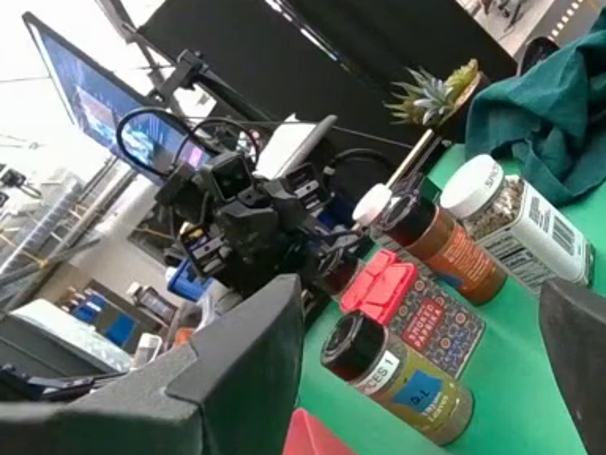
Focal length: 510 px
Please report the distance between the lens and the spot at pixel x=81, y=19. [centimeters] 405.1 centimeters
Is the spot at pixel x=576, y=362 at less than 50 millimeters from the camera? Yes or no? No
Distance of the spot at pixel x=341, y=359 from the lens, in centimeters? 32.3 centimeters
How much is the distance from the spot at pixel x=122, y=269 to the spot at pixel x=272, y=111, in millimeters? 2783 millimeters
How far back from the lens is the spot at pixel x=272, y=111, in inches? 84.0 inches
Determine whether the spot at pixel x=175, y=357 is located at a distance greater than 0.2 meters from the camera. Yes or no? No
